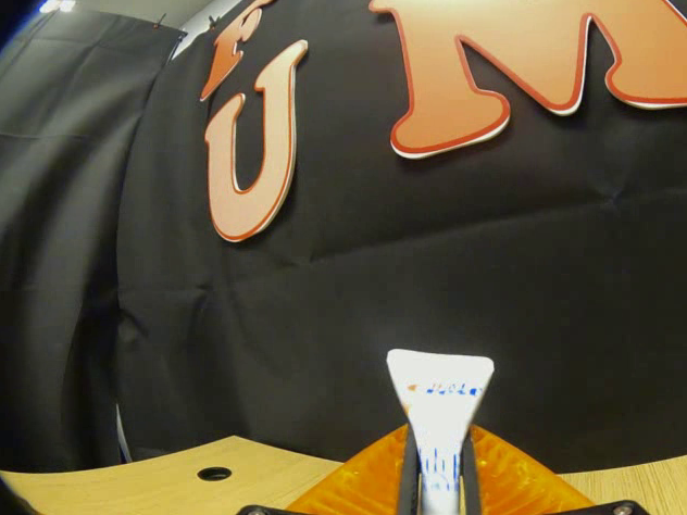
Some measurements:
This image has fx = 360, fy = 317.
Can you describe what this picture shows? A gripper with orange pads holds a white item with a flared end above a light wooden table, in front of a black cloth backdrop with large orange letters on it.
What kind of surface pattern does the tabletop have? The tabletop has a light wood-grain look.
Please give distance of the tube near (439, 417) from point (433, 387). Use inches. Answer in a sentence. The actual distance between the tube near (439, 417) and point (433, 387) is close to 0.8 inches.
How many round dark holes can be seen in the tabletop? Just one.
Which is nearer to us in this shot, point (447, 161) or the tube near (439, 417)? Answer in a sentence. Checking point (447, 161) against the tube near (439, 417), the one with less depth is the tube near (439, 417).
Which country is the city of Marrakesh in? Marrakesh is in Morocco.
